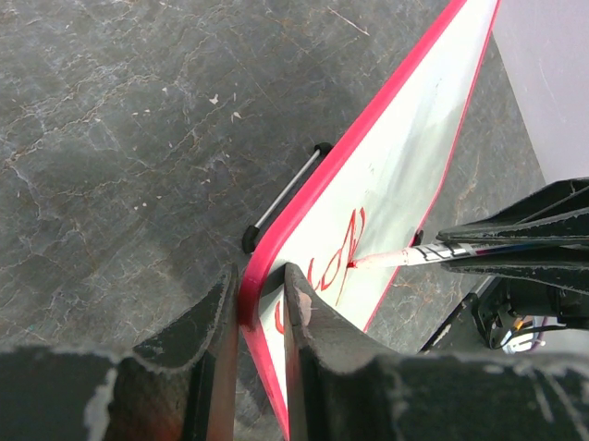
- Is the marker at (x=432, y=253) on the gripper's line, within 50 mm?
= No
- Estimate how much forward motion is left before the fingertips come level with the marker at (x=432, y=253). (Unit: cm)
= 4.3
